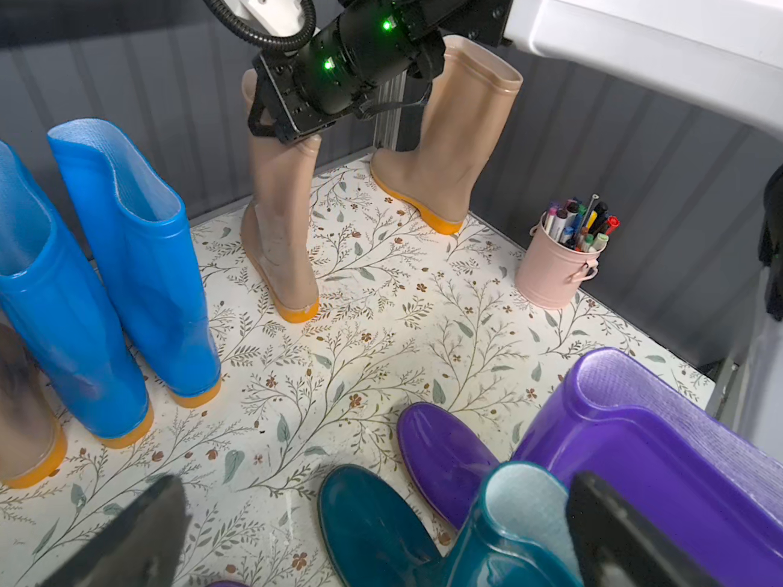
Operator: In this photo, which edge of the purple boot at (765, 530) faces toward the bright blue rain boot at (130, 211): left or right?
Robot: left
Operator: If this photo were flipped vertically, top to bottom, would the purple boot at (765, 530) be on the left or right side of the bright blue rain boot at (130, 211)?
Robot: right
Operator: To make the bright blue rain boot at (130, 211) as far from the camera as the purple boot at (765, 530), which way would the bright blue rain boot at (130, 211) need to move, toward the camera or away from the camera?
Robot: toward the camera
